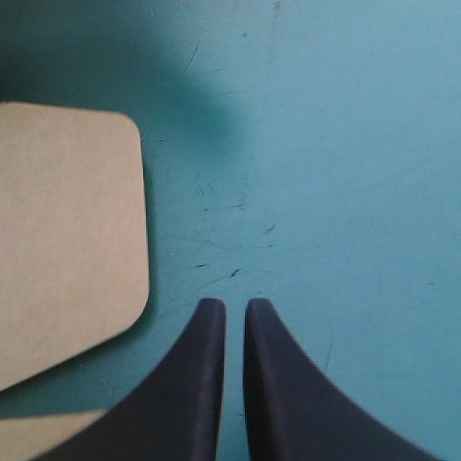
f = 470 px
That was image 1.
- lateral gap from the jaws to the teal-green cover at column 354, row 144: 7.3 centimetres right
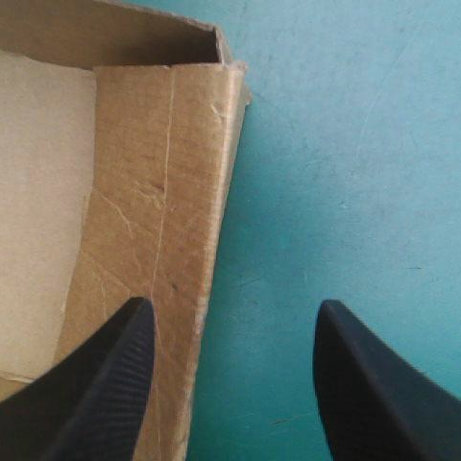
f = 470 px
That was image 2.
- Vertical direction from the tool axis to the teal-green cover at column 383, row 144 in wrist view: Up
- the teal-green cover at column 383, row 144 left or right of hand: Right
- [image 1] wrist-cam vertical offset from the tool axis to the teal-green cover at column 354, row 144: 0.9 centimetres up
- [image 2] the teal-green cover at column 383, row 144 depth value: 24.2 centimetres
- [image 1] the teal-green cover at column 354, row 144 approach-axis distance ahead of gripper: 17.3 centimetres
